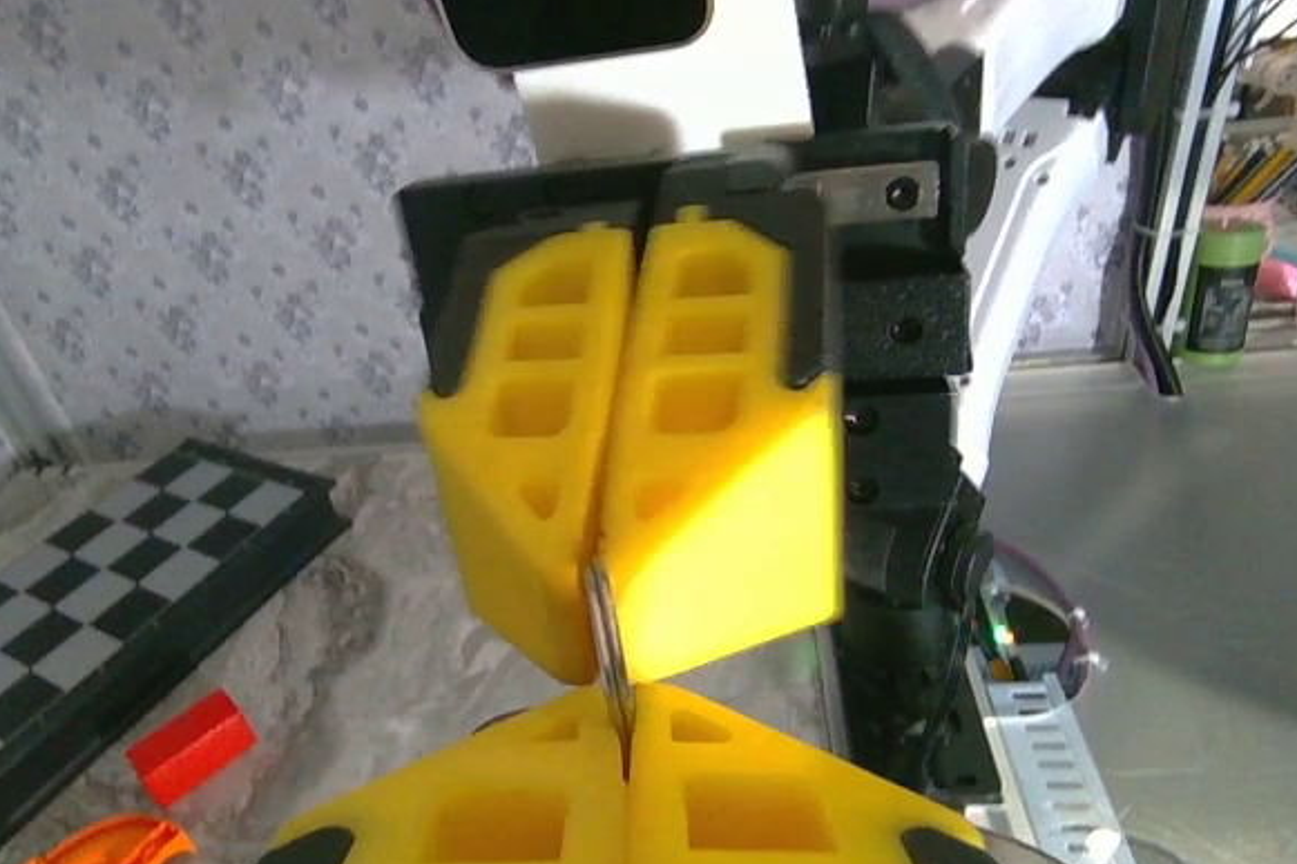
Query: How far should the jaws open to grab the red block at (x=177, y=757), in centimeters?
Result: 4 cm.
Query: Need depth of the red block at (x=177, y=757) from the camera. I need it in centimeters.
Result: 49 cm.
